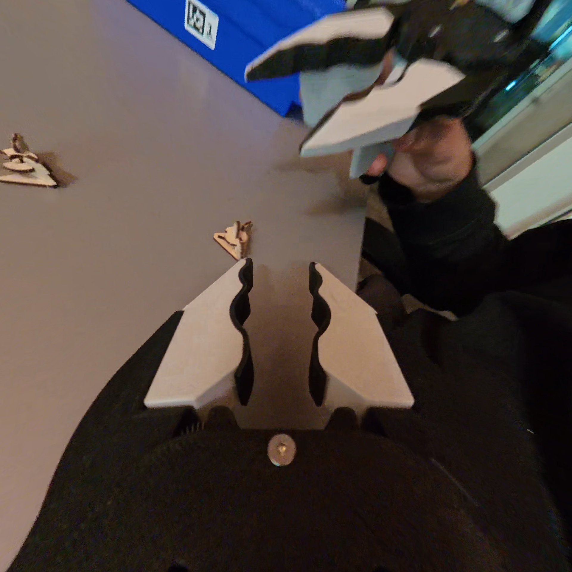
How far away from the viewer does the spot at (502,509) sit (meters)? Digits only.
0.045

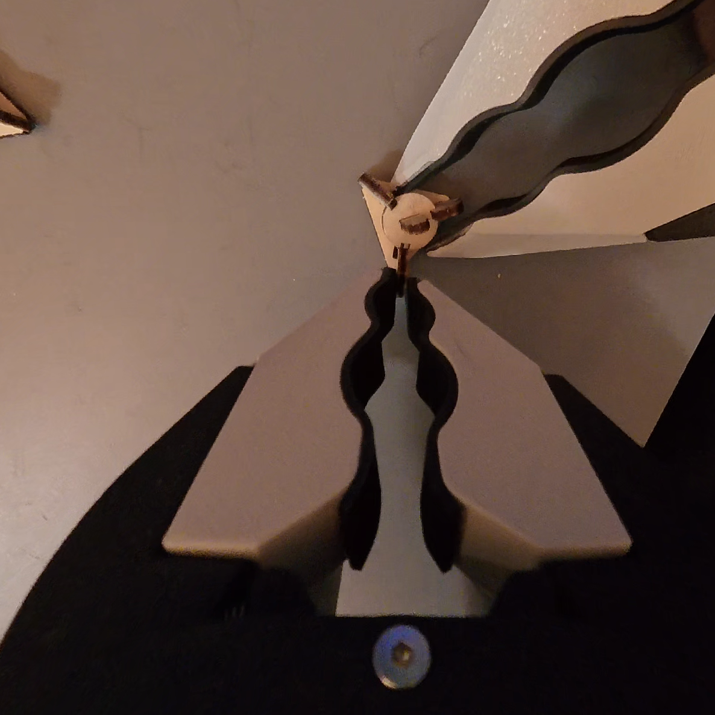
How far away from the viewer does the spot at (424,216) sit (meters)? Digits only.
0.143

